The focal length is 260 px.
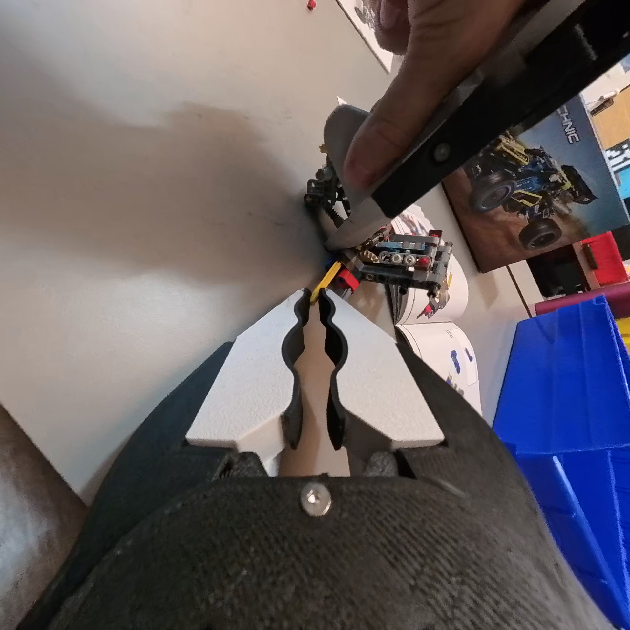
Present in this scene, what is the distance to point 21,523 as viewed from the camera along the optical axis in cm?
7.6

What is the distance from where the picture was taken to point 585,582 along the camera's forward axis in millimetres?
251

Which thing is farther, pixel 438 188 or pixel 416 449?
pixel 438 188

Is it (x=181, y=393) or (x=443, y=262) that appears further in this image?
(x=443, y=262)

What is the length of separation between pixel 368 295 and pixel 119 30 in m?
0.199

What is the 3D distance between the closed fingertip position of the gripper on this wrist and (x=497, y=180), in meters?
0.322

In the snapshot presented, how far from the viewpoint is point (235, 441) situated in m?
0.063

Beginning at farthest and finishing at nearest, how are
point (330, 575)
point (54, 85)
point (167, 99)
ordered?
point (167, 99), point (54, 85), point (330, 575)

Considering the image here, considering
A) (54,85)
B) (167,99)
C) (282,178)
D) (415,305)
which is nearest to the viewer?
(54,85)

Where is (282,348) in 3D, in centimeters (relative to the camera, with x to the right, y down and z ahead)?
(-1.1, 1.2, 9.1)

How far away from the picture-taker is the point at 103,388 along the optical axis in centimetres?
9.3

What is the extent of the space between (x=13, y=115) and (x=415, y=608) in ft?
0.587

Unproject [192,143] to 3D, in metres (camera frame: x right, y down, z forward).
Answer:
(-0.065, -0.091, 0.140)

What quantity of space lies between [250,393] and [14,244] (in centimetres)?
9.5

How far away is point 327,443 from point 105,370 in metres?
0.109

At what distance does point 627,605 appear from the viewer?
252 mm

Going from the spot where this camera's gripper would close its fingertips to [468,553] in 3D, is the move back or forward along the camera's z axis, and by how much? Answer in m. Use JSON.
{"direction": "back", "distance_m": 0.109}

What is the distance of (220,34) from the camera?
172mm

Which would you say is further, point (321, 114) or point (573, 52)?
point (321, 114)

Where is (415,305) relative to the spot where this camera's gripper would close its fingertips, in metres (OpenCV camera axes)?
(0.081, 0.007, 0.061)

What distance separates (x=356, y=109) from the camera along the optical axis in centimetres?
12.2

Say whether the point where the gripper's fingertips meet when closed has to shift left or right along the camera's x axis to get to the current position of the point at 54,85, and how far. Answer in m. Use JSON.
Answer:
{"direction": "left", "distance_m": 0.105}

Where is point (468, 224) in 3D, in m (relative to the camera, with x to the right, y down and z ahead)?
(0.211, -0.124, 0.364)

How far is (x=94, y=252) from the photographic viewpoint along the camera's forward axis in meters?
0.101

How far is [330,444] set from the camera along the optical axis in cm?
14.7

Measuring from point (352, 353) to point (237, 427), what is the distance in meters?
0.042
